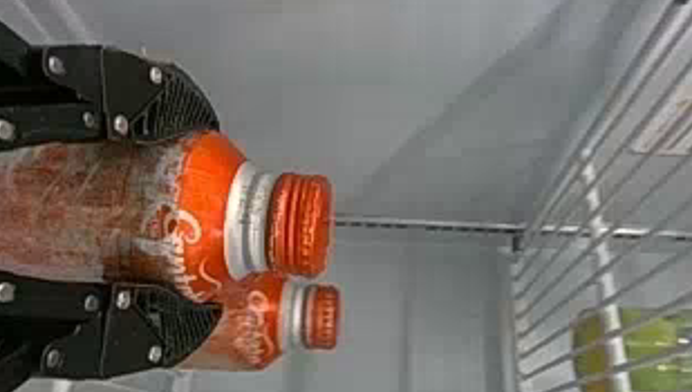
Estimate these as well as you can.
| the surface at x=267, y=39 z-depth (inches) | 10 |
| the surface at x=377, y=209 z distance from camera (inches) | 17 |
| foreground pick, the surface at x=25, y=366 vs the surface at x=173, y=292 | surface at x=25, y=366 |
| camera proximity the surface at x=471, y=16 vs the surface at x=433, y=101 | surface at x=471, y=16 |
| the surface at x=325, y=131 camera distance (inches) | 13 |
